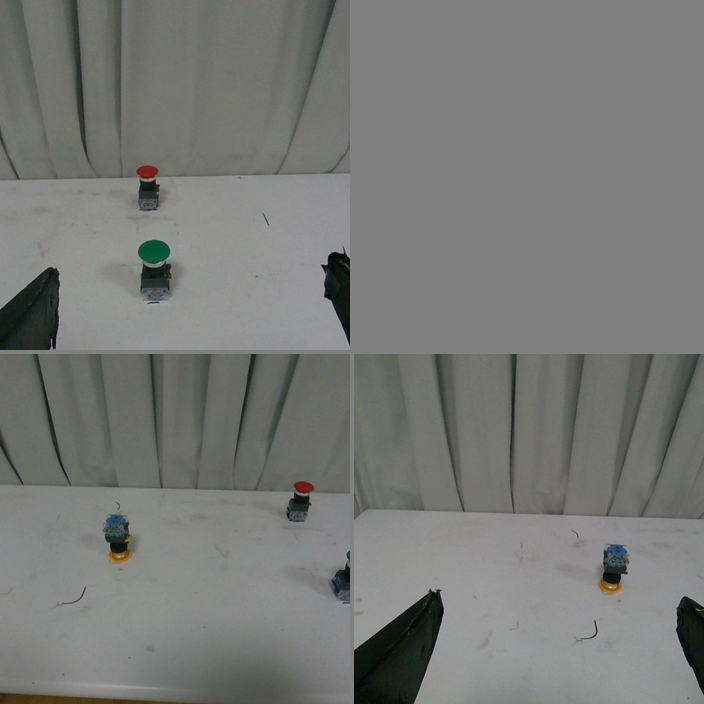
Question: The green-capped button located at [155, 270] — how much sideways and how much up or down to line up?
Answer: left 1 cm and down 20 cm

Question: find the forward offset of the green-capped button located at [155, 270] from the fingertips along the approach axis
Answer: 22 cm

